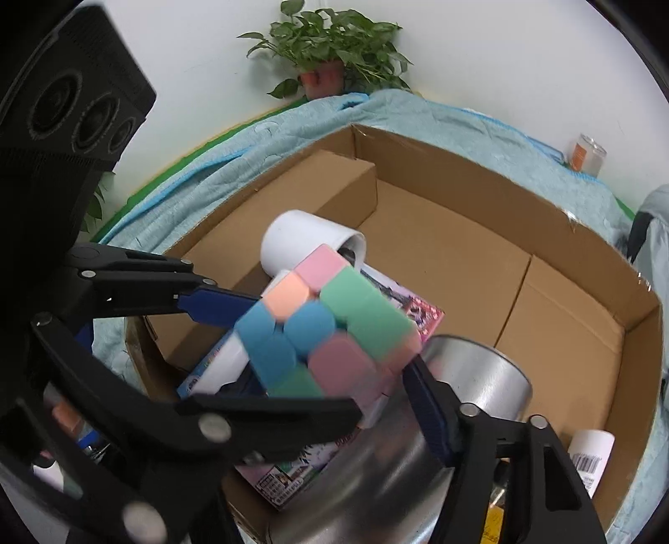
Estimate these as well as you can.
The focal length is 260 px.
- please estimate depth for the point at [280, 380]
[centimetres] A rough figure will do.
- 10 centimetres
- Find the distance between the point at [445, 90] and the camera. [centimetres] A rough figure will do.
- 49 centimetres
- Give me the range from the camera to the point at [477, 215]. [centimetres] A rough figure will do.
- 23 centimetres
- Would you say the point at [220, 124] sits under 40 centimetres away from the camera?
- no
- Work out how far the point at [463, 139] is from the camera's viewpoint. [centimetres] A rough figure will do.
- 41 centimetres
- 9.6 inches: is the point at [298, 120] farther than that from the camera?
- yes
